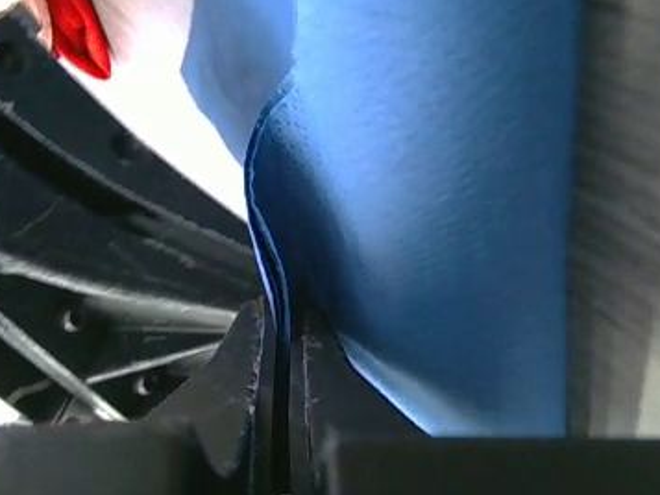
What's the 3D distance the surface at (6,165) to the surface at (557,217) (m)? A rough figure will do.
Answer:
0.11 m.
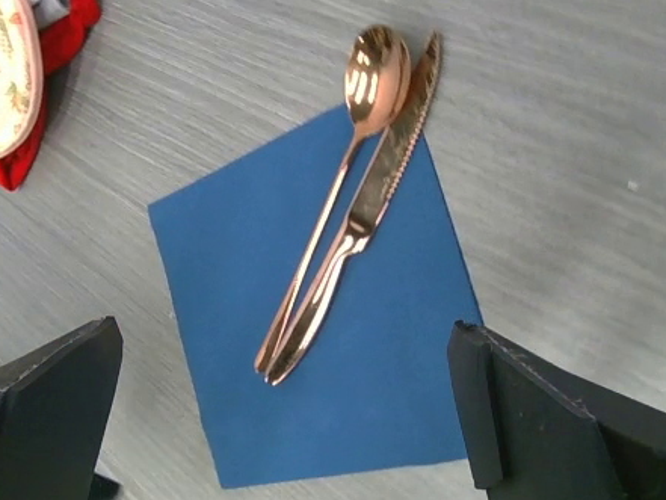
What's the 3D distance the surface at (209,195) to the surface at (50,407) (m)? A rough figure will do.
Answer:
0.29 m.
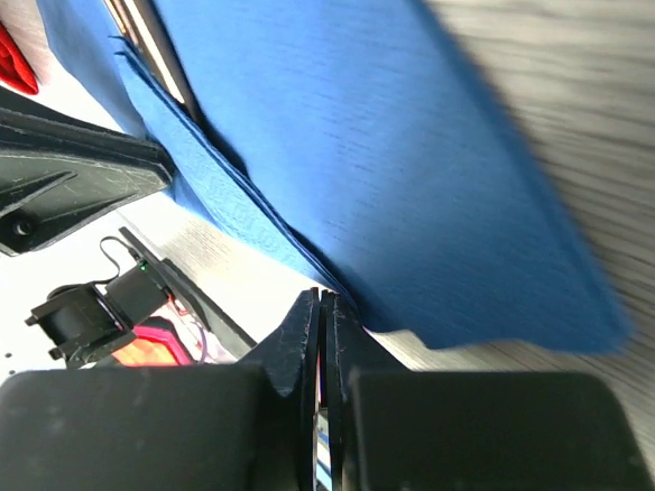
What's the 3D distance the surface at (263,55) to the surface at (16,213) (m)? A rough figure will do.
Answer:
0.17 m.
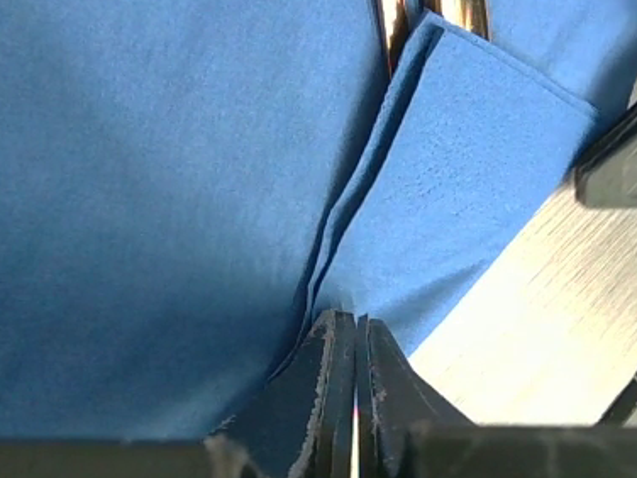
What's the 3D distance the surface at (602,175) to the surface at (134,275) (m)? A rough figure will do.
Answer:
0.15 m.
